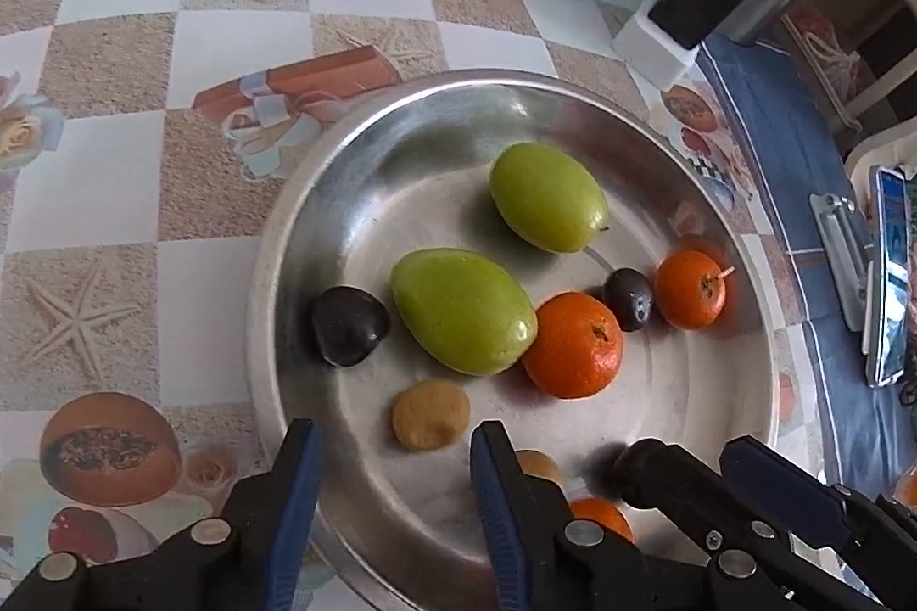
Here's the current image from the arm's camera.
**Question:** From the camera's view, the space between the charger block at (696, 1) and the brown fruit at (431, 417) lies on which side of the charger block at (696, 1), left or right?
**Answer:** left

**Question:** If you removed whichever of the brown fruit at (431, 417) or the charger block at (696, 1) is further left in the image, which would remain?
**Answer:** the charger block

